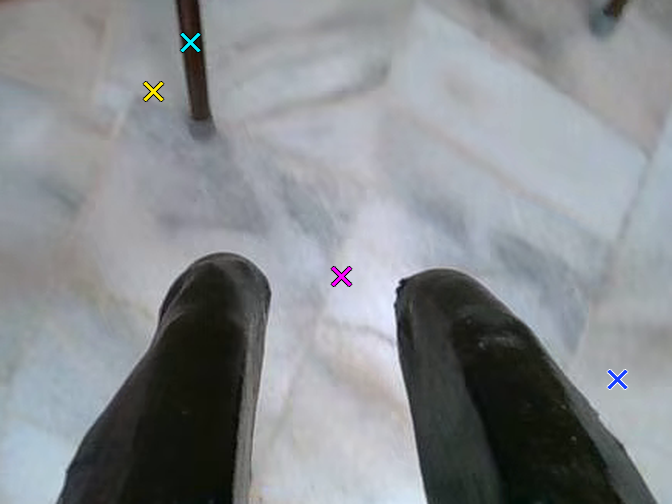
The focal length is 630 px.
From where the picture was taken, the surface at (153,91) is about 642 mm away.
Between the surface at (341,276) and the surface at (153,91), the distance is 280 mm.
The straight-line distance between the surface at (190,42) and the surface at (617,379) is 581 mm.
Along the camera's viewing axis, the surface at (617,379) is 706 mm out.
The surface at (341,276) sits 665 mm from the camera.
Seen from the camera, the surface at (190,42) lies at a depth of 591 mm.
